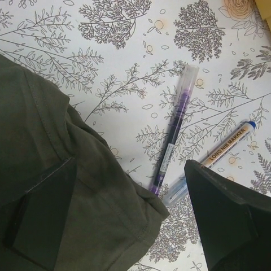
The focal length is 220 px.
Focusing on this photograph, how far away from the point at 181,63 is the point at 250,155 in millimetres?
136

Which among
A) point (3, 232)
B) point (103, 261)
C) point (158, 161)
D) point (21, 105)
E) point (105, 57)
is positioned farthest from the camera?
point (158, 161)

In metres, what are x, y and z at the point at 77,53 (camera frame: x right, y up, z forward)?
(-0.055, 0.076, 0.206)

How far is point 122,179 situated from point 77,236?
61 mm

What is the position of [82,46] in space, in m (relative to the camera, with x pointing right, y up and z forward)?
(-0.049, 0.083, 0.207)

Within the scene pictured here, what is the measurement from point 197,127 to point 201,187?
134 mm

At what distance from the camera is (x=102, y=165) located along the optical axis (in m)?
0.18

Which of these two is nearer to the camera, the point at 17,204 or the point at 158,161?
the point at 17,204

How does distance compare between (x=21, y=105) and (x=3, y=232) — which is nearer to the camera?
(x=3, y=232)

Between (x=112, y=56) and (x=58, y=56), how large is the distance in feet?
0.16

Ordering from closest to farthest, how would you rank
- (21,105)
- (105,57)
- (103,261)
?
(21,105) → (103,261) → (105,57)

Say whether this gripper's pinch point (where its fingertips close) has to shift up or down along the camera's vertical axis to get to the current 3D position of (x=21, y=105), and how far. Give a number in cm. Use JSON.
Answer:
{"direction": "up", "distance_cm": 4.2}

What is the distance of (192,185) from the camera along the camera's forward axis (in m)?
0.14

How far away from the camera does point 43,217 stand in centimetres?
9.6

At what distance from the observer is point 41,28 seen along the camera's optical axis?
197 mm

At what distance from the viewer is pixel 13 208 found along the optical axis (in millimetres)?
73

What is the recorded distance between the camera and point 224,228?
0.09 metres

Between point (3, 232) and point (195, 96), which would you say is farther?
point (195, 96)

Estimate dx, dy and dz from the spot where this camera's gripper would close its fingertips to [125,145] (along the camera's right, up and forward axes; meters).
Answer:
(-0.006, 0.010, 0.075)

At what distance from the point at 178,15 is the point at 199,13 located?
0.02 meters

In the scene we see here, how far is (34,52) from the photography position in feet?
0.65

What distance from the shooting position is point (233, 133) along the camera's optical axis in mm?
252

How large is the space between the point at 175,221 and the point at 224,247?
0.16 m

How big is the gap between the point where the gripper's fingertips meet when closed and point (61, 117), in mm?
62

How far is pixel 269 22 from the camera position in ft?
0.79

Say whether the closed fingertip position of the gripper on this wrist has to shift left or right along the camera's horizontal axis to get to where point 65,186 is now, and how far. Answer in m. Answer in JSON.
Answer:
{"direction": "left", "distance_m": 0.037}

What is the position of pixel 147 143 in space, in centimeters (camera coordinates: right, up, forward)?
(1.2, -0.9, 22.9)
